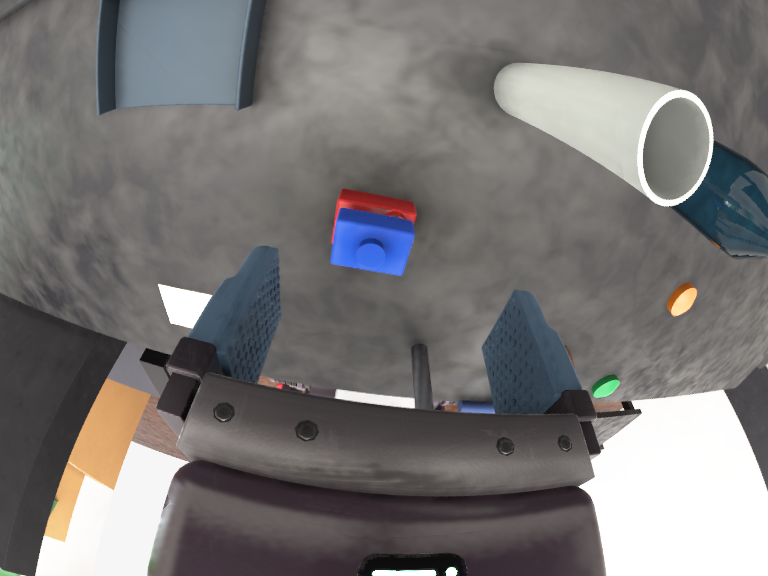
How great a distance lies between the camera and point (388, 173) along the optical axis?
19.6 centimetres

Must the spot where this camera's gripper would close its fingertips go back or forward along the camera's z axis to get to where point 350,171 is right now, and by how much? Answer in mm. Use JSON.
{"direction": "forward", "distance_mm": 64}

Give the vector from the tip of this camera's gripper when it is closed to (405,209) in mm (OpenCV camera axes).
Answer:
(10, -56, 63)

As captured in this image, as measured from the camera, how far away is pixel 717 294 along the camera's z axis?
0.855ft

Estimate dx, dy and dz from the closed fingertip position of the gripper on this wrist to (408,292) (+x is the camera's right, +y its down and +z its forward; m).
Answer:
(0.016, -0.003, 0.128)

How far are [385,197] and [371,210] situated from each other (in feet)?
0.060

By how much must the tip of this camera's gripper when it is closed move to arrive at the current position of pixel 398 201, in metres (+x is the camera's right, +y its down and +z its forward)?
(0.006, -0.063, 0.070)

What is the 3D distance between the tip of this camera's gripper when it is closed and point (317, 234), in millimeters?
116

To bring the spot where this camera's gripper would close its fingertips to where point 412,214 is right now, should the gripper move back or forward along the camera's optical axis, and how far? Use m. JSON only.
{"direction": "forward", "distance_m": 0.062}

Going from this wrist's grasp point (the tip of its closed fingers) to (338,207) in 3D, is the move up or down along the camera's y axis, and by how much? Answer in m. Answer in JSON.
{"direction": "up", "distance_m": 0.056}

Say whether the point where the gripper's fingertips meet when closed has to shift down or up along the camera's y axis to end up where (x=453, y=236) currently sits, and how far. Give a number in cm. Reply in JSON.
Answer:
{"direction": "up", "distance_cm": 4.4}

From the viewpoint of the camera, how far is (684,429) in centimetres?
137.1

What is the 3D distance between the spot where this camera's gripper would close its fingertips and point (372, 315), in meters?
0.147

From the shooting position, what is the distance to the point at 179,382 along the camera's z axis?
65 mm

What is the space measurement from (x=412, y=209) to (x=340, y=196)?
46 millimetres

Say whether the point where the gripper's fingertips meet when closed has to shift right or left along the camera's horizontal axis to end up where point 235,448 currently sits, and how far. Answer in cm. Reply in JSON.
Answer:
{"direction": "left", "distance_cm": 3.2}

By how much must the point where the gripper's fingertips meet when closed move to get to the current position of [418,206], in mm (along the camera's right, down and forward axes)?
(20, -62, 79)

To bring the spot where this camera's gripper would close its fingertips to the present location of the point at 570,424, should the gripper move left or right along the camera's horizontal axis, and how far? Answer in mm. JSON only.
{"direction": "right", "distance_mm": 45}

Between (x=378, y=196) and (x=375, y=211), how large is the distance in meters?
0.016

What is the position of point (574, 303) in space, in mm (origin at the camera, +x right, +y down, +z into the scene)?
(184, 15, 268)
